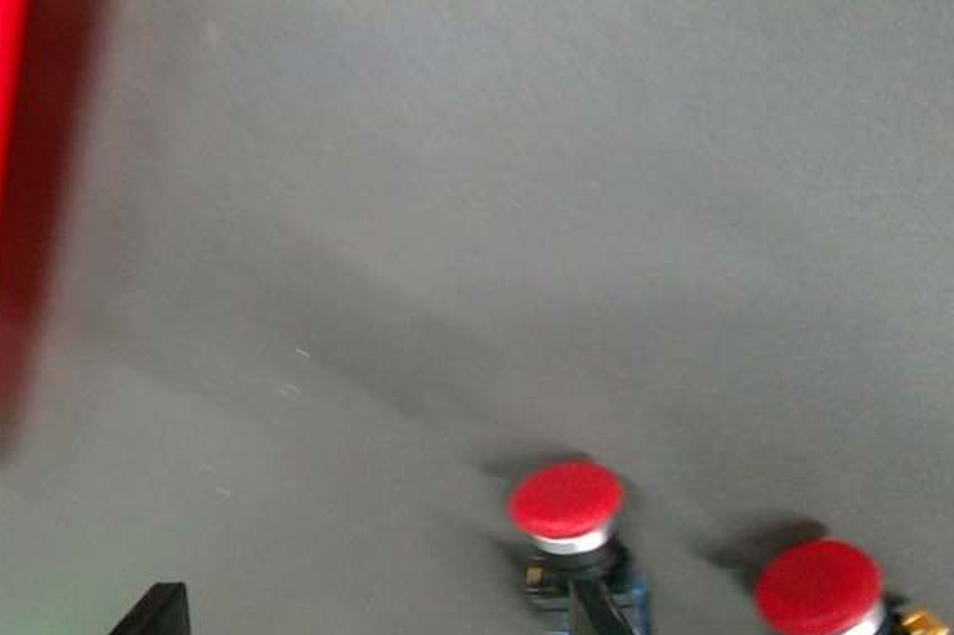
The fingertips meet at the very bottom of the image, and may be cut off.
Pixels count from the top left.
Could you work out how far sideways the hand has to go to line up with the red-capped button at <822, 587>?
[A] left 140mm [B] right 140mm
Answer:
B
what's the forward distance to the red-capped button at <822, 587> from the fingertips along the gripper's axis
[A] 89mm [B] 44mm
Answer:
B
